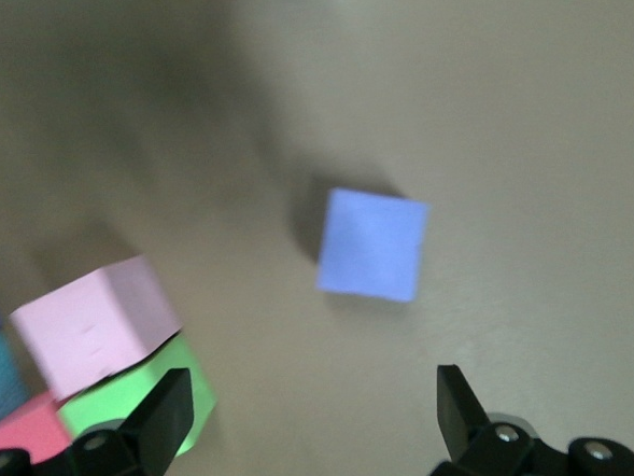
(1) How far do the arm's fingertips sit from the light blue block at 369,257, in metres?
Solution: 0.101
(2) Give the lateral move that would center the gripper on the pink block at 99,324. (in metres)
Solution: left by 0.138
(3) What's the along-axis gap between the gripper tips and the pink block at 99,324, in metres?
Solution: 0.091
